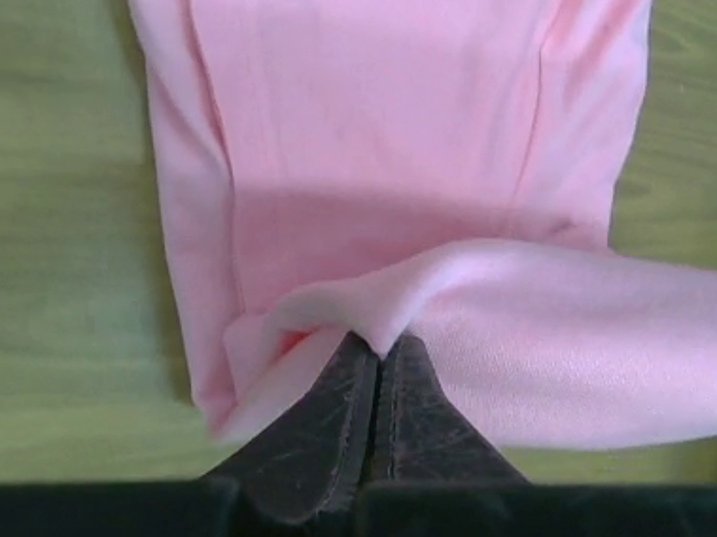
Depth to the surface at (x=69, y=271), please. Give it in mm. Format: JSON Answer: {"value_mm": 249}
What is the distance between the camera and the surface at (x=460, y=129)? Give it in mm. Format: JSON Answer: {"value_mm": 300}
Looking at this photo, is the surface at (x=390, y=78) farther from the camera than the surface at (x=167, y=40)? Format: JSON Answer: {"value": true}
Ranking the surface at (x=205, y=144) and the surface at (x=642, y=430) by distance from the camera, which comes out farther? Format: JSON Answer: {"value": "surface at (x=205, y=144)"}
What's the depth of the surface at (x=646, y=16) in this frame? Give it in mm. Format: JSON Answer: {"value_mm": 327}
